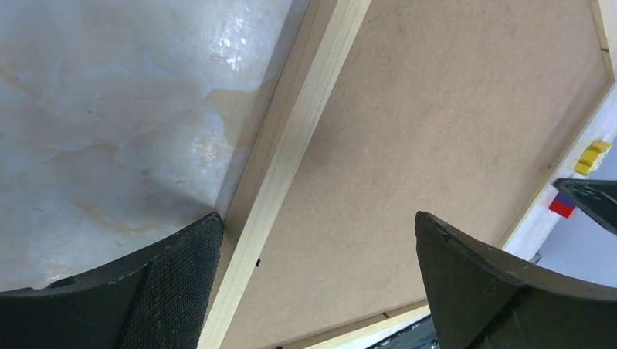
> Estimate depth: the spot at pixel (443,52). Tell me briefly.
The spot at pixel (443,52) sits about 7.3 inches away.
> What's the straight distance from the spot at pixel (471,271) over to the spot at pixel (443,52)? Tell me briefly.
It's about 5.4 inches.
> What's the range from the camera to the spot at pixel (471,271)? Tell me briefly.
3.6 inches from the camera.
> What's the camera depth reading for the spot at pixel (161,233)? Tell me briefly.
Somewhere near 5.4 inches.
> I'd like the distance from the camera to the spot at pixel (519,79). Tell me briefly.
It's roughly 10.1 inches from the lens.
> Which is farther from the spot the photo was taken from, the spot at pixel (411,262) or the spot at pixel (162,309)? Tell me briefly.
That's the spot at pixel (411,262).
> distance camera the spot at pixel (163,110)
Tell me briefly.
It's roughly 4.5 inches from the lens.
